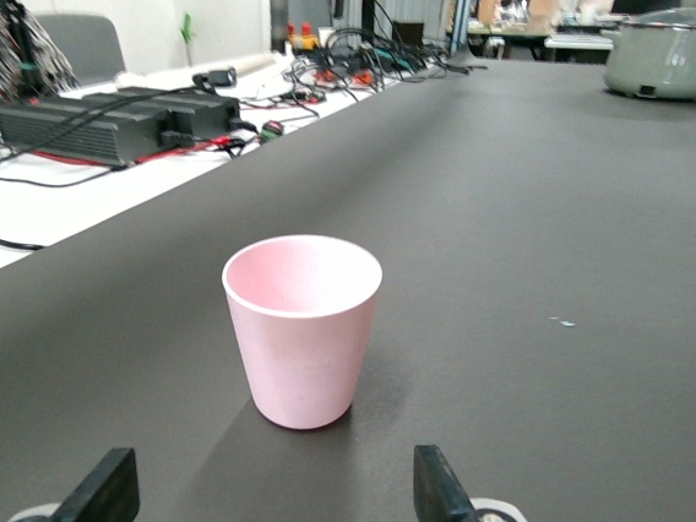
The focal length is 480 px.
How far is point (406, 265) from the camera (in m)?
0.40
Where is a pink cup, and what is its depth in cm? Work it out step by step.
Position in the image: (299, 291)
Edges: (270, 419), (311, 235)
Span in pixels = √((311 − 270)² + (419 − 235)²) = 189 px
Physical span ≈ 10.0 cm
Distance from the camera = focal length × physical span ÷ span in pixels = 480 × 10.0 ÷ 189 = 25.4 cm
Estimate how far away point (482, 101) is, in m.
1.01
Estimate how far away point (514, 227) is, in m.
0.47
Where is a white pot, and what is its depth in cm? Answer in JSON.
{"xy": [651, 64], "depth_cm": 98.8}
